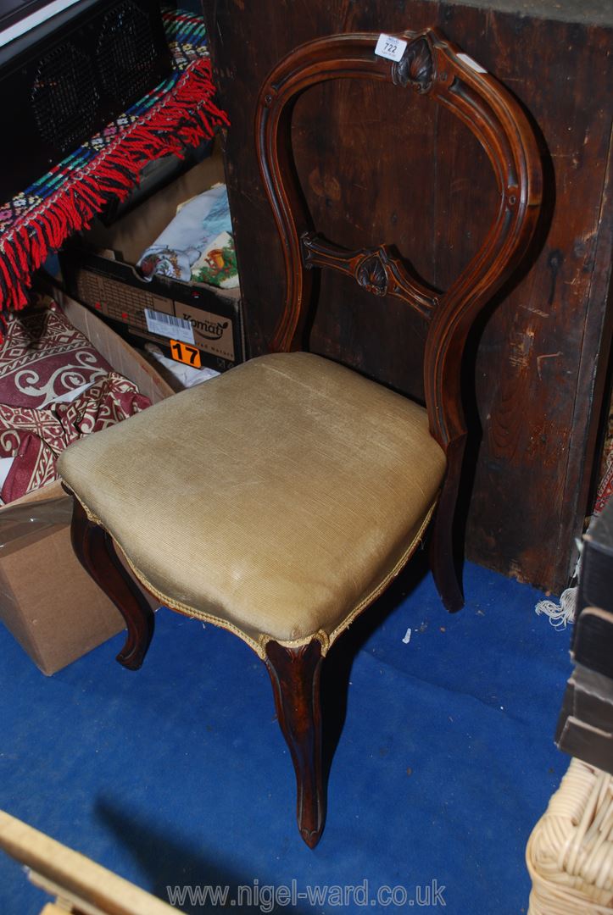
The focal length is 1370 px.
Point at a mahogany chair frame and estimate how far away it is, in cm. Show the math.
Pixel: (381, 281)
Edge pixels: (303, 835), (441, 34)
Span in the image = sqrt((441 - 303)^2 + (835 - 34)^2) = 813 px
Actual span ≈ 98.6 cm
Depth = focal length * actual span / span in the image = 1370 * 98.6 / 813 = 166.2 cm
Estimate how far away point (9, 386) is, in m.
2.073
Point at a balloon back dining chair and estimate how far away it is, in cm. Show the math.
Pixel: (306, 424)
Edge pixels: (301, 830), (454, 50)
Span in the image = sqrt((454 - 301)^2 + (830 - 50)^2) = 795 px
Actual span ≈ 96.4 cm
Depth = focal length * actual span / span in the image = 1370 * 96.4 / 795 = 166.1 cm
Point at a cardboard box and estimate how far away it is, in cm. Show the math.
Pixel: (158, 295)
Edge pixels: (114, 224), (224, 369)
Span in the image = sqrt((224 - 114)^2 + (369 - 224)^2) = 182 px
Actual span ≈ 31.0 cm
Depth = focal length * actual span / span in the image = 1370 * 31.0 / 182 = 233.4 cm
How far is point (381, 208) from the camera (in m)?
1.795
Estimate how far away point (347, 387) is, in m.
1.792
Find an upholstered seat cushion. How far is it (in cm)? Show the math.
Pixel: (267, 496)
Edge pixels: (86, 504), (440, 485)
Span in the image = sqrt((440 - 86)^2 + (504 - 485)^2) = 355 px
Actual span ≈ 42.9 cm
Depth = focal length * actual span / span in the image = 1370 * 42.9 / 355 = 165.6 cm
